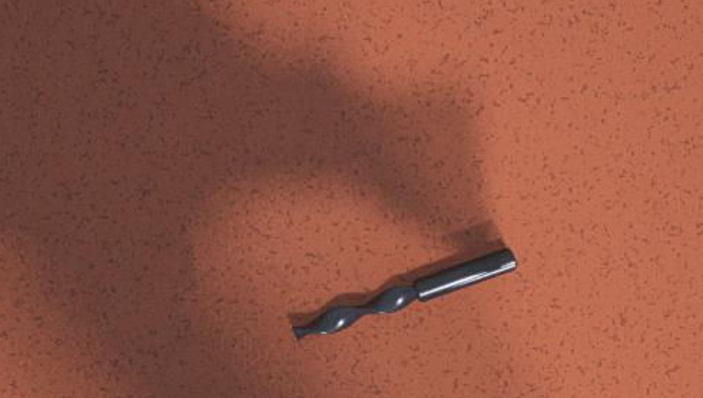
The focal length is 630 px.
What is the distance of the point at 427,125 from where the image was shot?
0.194 metres

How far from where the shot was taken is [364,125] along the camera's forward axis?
0.193m

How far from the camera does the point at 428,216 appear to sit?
0.196m

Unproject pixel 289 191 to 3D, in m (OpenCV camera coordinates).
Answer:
(-0.019, -0.002, 0.195)

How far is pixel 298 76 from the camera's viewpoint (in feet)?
0.629

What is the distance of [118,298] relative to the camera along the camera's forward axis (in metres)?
0.198

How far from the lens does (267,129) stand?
0.193 metres

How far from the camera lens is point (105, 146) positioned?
193 millimetres

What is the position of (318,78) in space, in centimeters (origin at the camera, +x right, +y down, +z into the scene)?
(-1.0, -3.7, 19.2)

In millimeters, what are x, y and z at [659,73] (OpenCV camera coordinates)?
(97, -39, 193)

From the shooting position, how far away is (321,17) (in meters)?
0.190

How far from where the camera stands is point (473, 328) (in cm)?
20.0
